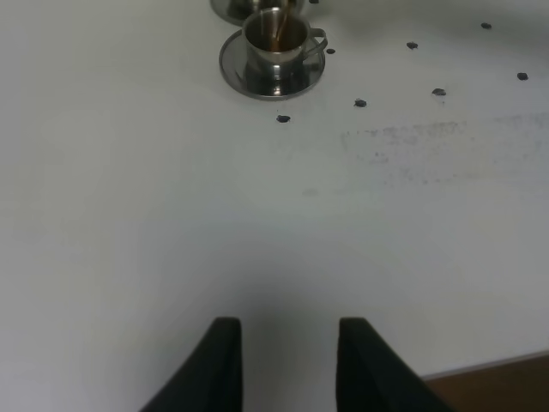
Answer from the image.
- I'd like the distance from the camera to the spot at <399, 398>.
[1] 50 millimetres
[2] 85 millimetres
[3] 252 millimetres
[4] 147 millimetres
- [2] 85 millimetres
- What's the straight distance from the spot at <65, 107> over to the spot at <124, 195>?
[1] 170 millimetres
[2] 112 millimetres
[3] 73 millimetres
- [2] 112 millimetres
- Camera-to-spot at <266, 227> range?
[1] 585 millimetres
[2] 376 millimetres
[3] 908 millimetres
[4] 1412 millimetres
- [2] 376 millimetres
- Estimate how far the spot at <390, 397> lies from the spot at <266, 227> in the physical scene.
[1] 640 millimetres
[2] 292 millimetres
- [2] 292 millimetres
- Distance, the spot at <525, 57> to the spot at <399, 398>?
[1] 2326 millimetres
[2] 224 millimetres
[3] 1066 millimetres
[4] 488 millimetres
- [4] 488 millimetres
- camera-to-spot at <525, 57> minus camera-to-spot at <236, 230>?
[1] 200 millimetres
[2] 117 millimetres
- [2] 117 millimetres
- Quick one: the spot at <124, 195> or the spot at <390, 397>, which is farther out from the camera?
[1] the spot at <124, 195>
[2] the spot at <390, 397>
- [1] the spot at <124, 195>
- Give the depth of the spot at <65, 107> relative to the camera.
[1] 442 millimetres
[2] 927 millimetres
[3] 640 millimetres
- [1] 442 millimetres
